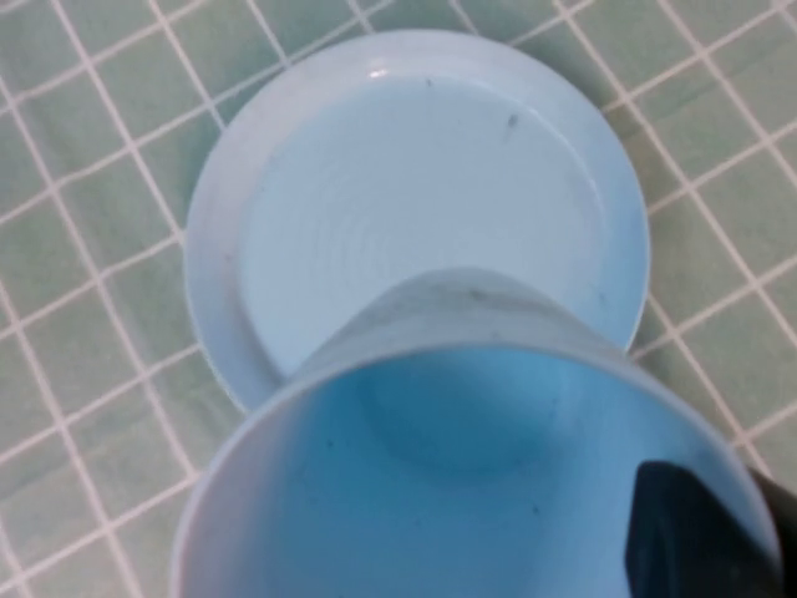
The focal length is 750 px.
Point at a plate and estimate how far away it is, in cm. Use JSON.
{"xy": [405, 155], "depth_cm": 33.9}
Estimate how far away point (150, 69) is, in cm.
35.8
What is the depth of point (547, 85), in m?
0.340
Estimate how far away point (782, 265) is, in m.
0.328
